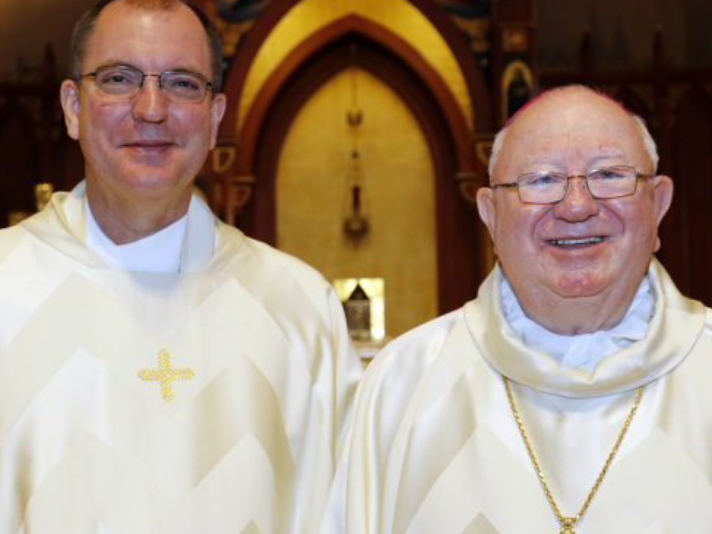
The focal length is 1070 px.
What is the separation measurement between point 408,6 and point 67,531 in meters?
9.18

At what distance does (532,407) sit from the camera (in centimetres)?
232

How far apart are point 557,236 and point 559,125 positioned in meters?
0.24

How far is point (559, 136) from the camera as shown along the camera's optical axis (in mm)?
2269

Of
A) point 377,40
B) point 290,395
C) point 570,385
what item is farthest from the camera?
point 377,40

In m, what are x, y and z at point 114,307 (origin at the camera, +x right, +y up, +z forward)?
(-0.59, -0.10, 2.59)

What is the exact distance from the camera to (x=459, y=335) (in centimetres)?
245

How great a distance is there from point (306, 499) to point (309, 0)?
8939mm

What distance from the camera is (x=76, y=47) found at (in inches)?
103

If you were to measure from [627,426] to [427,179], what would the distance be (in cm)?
932

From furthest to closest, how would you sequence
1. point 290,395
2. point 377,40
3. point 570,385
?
point 377,40, point 290,395, point 570,385

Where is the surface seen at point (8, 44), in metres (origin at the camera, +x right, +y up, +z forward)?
(-3.93, 2.51, 11.99)

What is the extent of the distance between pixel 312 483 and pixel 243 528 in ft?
0.77

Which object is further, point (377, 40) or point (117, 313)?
point (377, 40)

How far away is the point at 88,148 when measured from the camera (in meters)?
2.55

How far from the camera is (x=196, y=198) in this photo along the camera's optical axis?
2.82 m

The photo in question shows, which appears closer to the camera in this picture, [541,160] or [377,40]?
[541,160]

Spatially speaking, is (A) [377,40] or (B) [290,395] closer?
(B) [290,395]

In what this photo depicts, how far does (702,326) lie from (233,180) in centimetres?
835

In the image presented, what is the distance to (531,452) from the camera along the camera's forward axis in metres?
2.29

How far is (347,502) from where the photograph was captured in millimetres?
2311

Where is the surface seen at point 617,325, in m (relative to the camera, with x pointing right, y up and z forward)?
(0.58, -0.13, 2.36)

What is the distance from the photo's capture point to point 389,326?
36.8 feet
